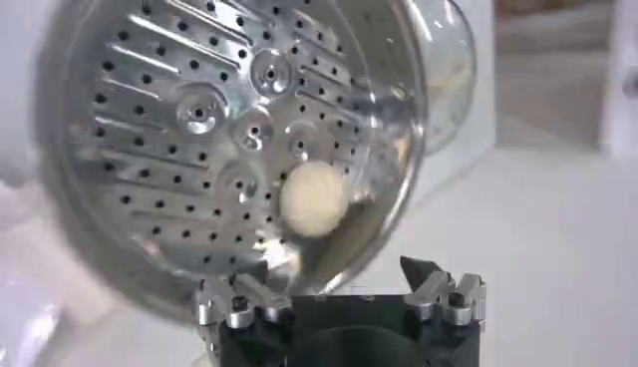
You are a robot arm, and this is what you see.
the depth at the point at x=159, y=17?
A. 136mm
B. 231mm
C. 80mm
B
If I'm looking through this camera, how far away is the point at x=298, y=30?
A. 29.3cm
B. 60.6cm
A
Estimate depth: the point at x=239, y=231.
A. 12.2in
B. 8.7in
A
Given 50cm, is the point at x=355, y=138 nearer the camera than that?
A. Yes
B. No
A
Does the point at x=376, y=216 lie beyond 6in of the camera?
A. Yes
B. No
A
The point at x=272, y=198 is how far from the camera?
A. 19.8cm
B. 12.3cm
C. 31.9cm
C
